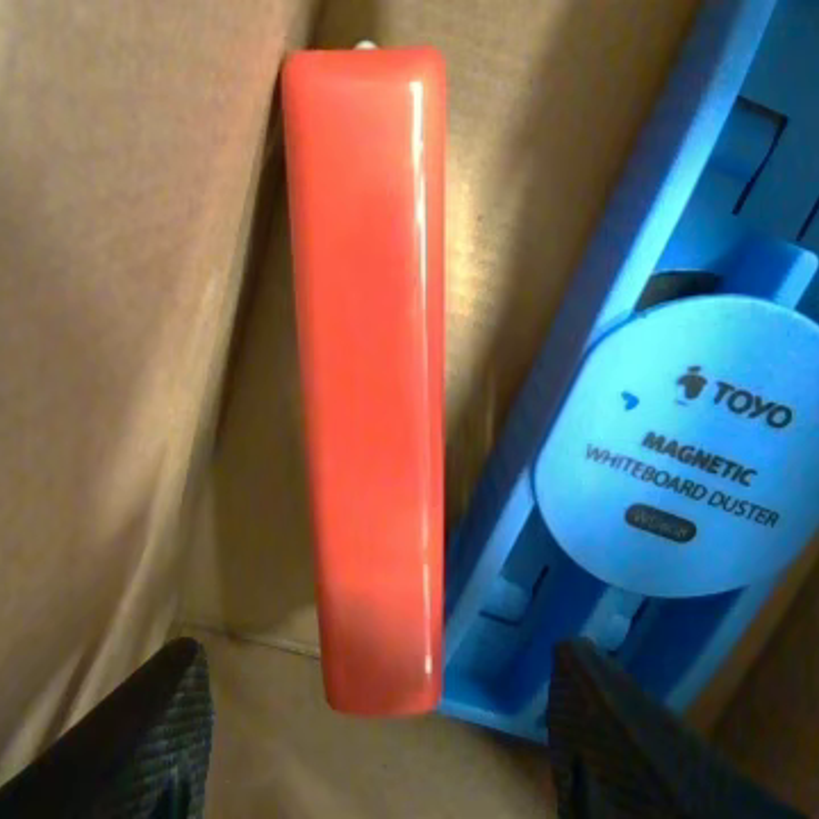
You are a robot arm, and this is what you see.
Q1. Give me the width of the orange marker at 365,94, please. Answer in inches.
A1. 0.8 inches

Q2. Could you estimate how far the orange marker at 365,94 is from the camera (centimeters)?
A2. 9.4 centimeters

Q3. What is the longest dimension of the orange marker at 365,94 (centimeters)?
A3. 9.9 centimeters

